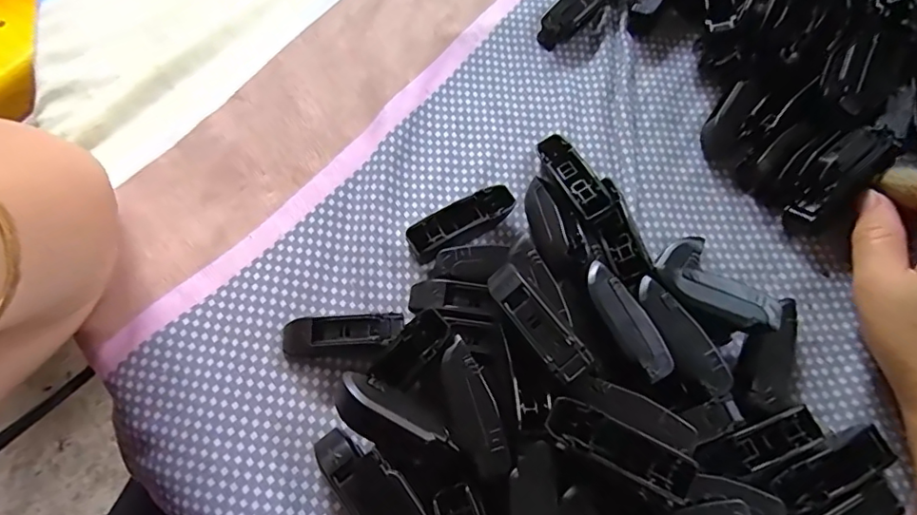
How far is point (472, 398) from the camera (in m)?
0.206
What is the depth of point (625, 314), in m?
0.222
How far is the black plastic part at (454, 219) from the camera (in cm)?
26.5
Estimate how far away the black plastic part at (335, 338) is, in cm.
24.5
